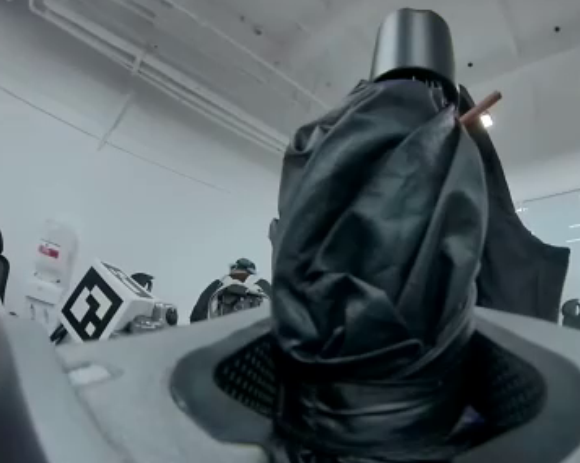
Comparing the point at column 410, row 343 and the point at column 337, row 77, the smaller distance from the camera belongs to the point at column 410, row 343.
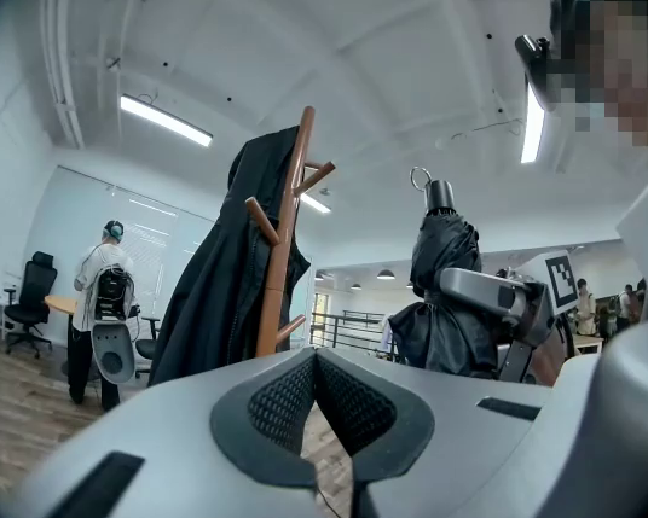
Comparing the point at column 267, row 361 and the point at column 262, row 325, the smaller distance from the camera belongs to the point at column 267, row 361.
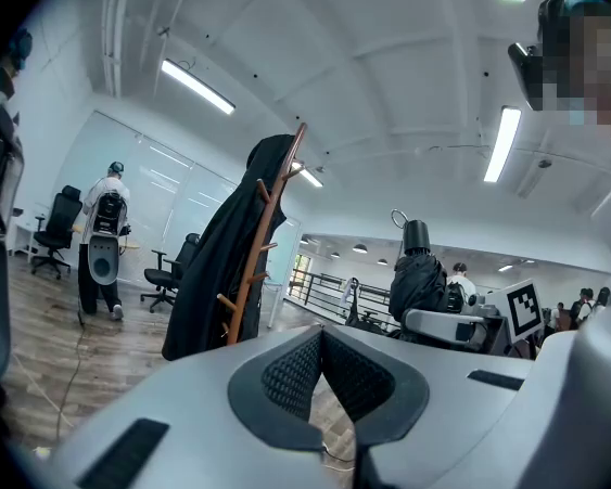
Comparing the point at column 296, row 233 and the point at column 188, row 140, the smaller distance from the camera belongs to the point at column 188, row 140.
